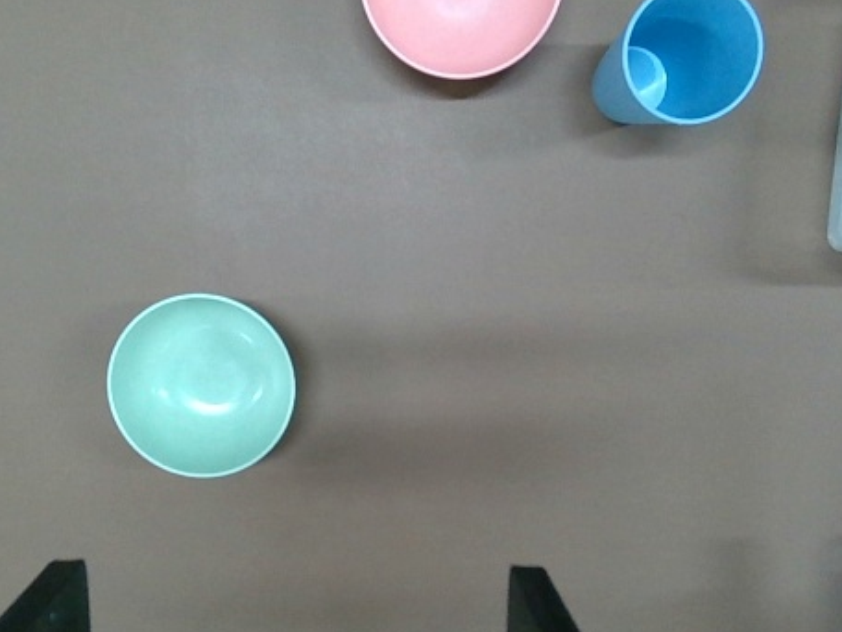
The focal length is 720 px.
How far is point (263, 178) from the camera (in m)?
0.54
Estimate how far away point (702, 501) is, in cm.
56.5
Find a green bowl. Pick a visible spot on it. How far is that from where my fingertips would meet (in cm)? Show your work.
Where the fingertips would meet: pixel (304, 581), depth ≈ 16.4 cm
Green bowl: pixel (202, 372), depth ≈ 55.7 cm
Forward = object depth - fingertip depth = 55.7 - 16.4 = 39.3 cm
Right of the fingertips ≈ -10.6 cm
Down from the fingertips ≈ -2.0 cm
Straight-line distance = sqrt(forward^2 + right^2 + down^2) = sqrt(39.3^2 + (-10.6)^2 + (-2.0)^2) = 40.8 cm
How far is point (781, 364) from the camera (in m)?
0.55
